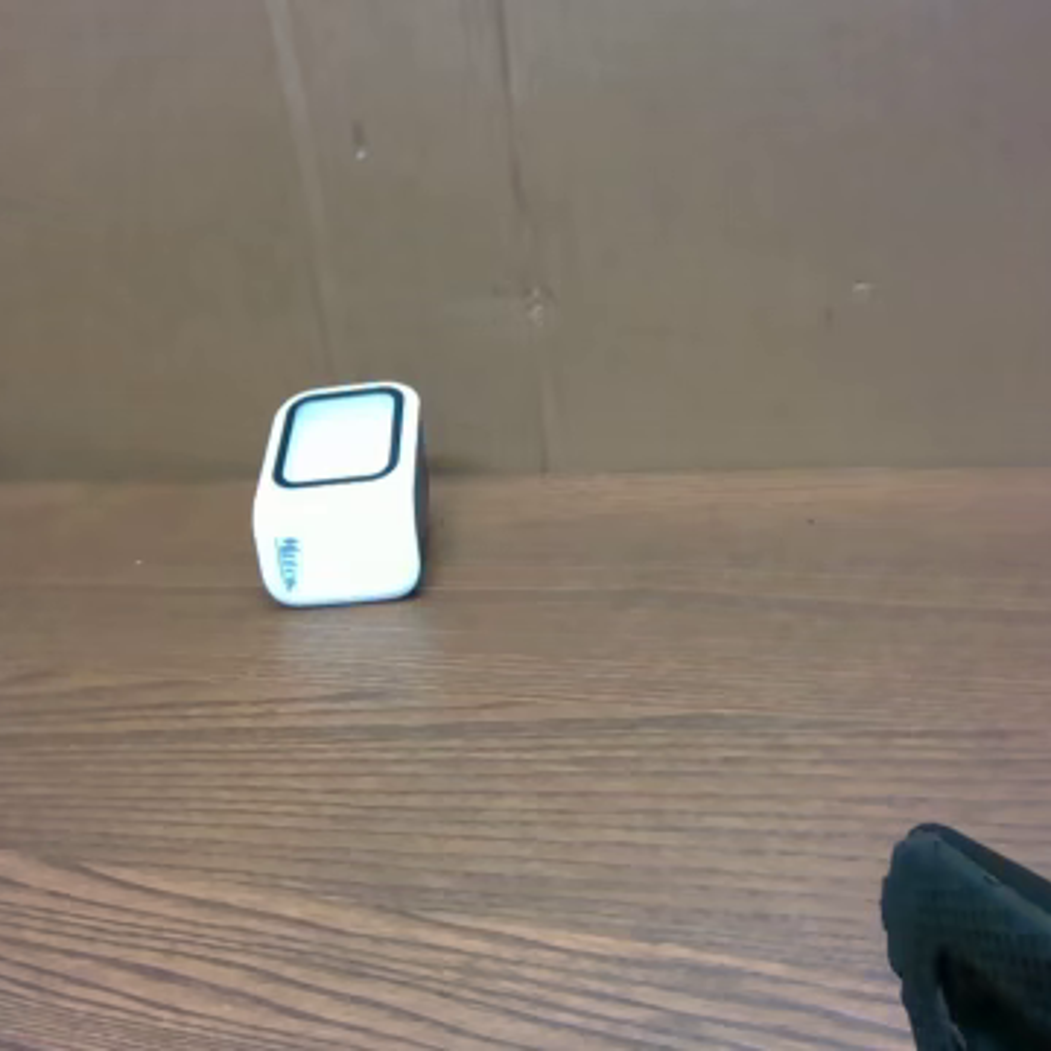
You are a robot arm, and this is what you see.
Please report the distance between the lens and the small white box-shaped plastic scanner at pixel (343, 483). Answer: It's about 518 millimeters away.
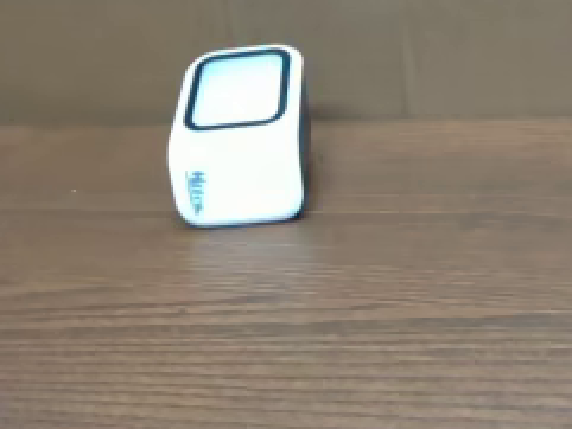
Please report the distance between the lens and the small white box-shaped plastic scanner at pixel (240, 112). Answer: It's about 528 millimeters away.
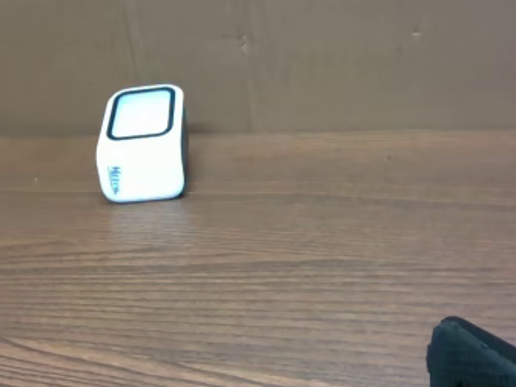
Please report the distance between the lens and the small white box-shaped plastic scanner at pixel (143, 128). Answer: It's about 529 millimeters away.
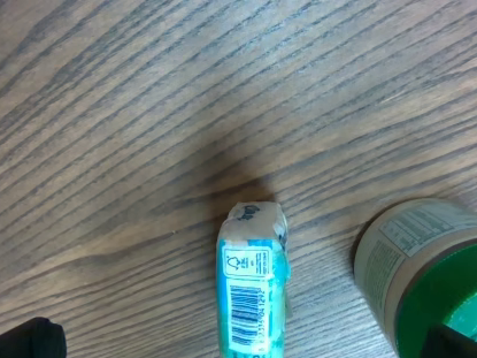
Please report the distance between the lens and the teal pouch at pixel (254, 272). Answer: It's about 139 millimeters away.
